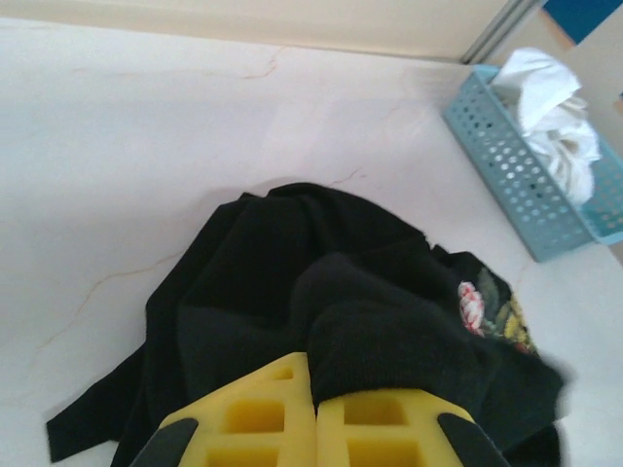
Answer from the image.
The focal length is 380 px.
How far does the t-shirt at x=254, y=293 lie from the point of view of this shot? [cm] Approximately 27.3 cm.
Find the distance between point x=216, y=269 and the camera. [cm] About 26.6 cm.
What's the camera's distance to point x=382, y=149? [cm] Roughly 49.6 cm from the viewpoint.
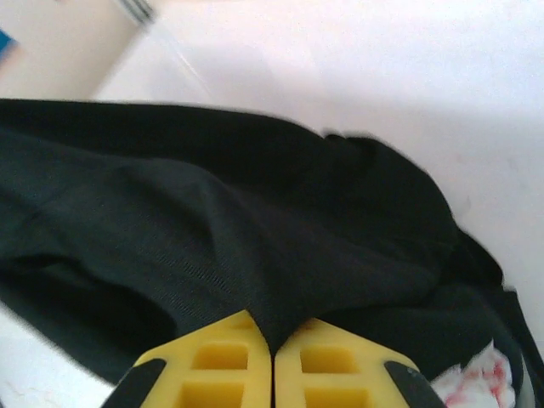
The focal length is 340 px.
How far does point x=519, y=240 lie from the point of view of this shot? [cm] Approximately 25.9 cm.
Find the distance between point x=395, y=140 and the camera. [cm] About 34.1 cm.
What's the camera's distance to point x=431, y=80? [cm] Roughly 35.3 cm from the viewpoint.
